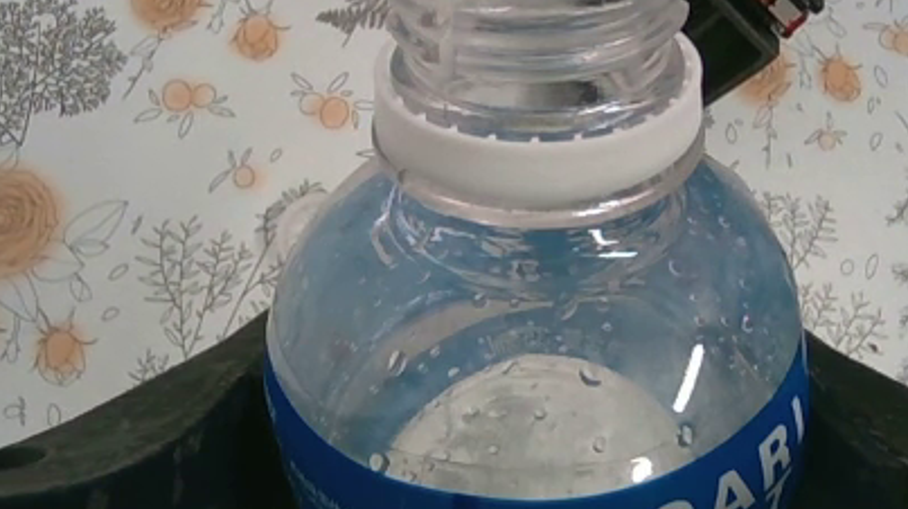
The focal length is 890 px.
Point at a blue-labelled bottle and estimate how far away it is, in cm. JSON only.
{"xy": [535, 388], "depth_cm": 9.5}
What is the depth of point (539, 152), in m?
0.093
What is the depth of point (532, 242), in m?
0.099
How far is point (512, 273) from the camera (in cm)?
10.0
